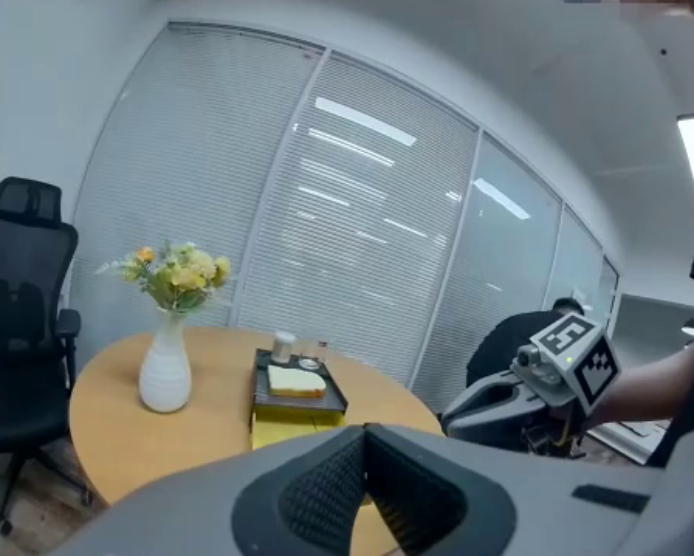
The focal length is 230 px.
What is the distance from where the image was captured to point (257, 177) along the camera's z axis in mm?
1093

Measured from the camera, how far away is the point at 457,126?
4.410ft

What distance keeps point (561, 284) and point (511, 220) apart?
902 mm

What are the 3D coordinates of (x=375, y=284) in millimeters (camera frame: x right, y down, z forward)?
(155, 33, 1259)

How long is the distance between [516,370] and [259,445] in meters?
0.43

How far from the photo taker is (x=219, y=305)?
1.08 meters

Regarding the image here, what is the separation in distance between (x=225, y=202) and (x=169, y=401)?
0.97 m

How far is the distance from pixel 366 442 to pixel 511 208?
6.303 feet

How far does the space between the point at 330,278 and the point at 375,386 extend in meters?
0.60

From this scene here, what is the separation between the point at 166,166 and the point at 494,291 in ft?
6.90

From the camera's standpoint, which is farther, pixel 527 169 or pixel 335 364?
pixel 527 169

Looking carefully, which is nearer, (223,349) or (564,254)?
(223,349)

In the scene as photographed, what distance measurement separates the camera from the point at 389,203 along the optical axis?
1.25 meters

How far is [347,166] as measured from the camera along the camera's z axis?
118.9 cm

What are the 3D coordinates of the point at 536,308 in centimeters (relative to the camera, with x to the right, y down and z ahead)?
(156.5, 22.3, 158.5)

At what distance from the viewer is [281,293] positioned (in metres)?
1.15

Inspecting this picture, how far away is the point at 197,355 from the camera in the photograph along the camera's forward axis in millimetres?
620

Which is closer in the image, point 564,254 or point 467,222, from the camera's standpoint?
point 467,222

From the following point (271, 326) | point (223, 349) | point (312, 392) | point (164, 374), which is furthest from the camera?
point (271, 326)

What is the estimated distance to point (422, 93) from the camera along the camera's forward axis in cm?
127.7

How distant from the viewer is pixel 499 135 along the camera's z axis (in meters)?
1.44

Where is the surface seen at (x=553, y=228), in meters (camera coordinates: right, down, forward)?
(1.772, -0.477, 1.608)

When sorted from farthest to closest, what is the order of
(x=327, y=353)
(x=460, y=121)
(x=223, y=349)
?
(x=460, y=121) → (x=327, y=353) → (x=223, y=349)
